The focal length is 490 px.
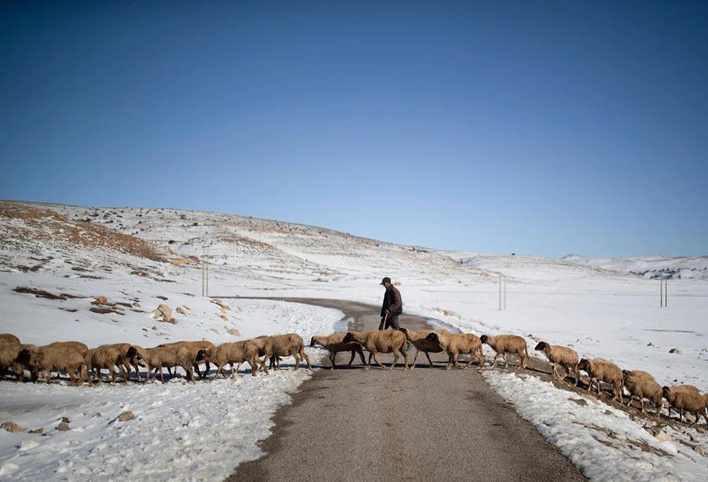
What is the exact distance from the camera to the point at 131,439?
804cm

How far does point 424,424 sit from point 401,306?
29.8 ft

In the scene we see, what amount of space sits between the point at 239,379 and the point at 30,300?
12.2 meters

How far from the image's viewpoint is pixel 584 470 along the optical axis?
6805 millimetres

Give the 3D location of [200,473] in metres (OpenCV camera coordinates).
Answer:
(-2.07, 3.14, 6.58)

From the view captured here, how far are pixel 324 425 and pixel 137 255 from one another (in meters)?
67.6

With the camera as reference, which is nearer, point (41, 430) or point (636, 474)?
point (636, 474)

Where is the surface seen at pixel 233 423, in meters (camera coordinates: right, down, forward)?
(-2.19, 3.31, 8.86)

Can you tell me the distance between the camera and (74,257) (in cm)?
5253

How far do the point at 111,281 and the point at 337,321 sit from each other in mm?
23316

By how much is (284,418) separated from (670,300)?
73069 mm

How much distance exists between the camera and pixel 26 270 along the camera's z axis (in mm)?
37188

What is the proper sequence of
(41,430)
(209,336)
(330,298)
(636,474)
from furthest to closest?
(330,298) > (209,336) > (41,430) > (636,474)

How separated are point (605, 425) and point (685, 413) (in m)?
6.36

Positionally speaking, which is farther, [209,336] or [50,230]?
[50,230]

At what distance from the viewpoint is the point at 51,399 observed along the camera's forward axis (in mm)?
10789

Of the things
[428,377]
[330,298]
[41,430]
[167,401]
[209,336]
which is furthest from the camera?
[330,298]

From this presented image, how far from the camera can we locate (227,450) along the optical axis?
24.5 ft

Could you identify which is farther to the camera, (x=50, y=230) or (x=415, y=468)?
(x=50, y=230)

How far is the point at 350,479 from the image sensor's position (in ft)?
21.1

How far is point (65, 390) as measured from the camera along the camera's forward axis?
1170 centimetres

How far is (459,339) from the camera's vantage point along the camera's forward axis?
1492cm

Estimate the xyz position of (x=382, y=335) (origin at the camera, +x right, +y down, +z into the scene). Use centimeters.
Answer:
(89, 295, 1518)
